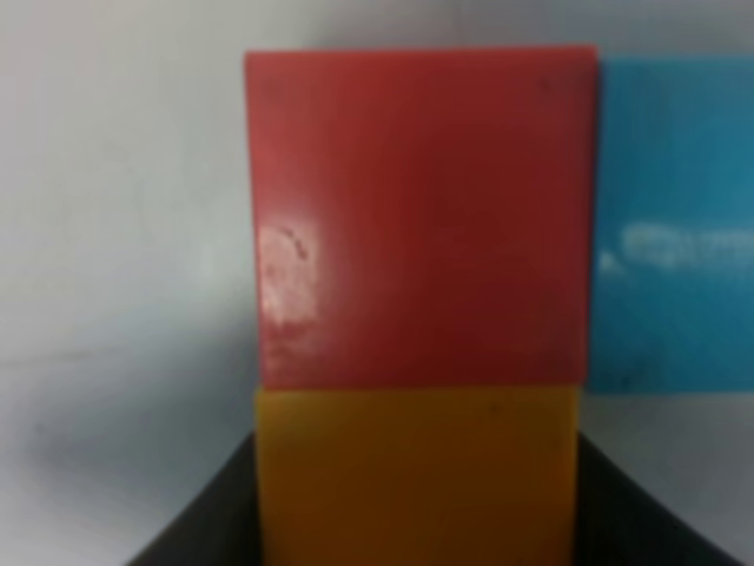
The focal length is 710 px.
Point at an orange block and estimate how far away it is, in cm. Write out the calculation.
Pixel: (420, 484)
Edges: (257, 475), (575, 475)
Apparent span = 575 - 257 = 318 px
Physical span ≈ 4.2 cm
Depth = focal length * physical span / apparent span = 710 * 4.2 / 318 = 9.4 cm
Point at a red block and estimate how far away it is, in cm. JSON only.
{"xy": [420, 214], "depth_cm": 8.9}
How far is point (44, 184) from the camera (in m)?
0.12
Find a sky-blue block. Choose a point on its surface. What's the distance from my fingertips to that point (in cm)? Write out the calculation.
Where the fingertips would meet: pixel (402, 469), depth ≈ 12.0 cm
Sky-blue block: pixel (672, 223), depth ≈ 9.3 cm
Ahead = object depth - fingertip depth = 9.3 - 12.0 = -2.7 cm
Right of the fingertips ≈ 3.4 cm
Down from the fingertips ≈ -3.9 cm
Total distance = sqrt(ahead^2 + right^2 + down^2) = sqrt((-2.7)^2 + 3.4^2 + (-3.9)^2) = 5.8 cm
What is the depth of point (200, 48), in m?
0.12
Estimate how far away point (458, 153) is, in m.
0.09
